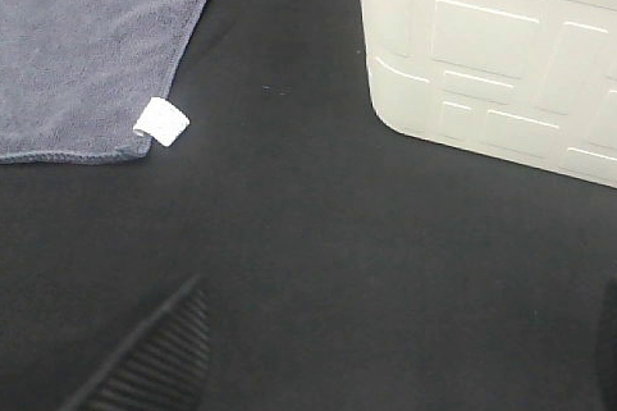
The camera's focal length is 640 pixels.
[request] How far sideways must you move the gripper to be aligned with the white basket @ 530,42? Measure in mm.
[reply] It comes to 61 mm right.
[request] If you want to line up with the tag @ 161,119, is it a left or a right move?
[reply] Easy: left.
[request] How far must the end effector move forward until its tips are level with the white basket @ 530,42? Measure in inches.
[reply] 7.3 in from the fingertips.
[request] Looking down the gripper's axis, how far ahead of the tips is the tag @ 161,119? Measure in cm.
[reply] About 27.1 cm, forward only.
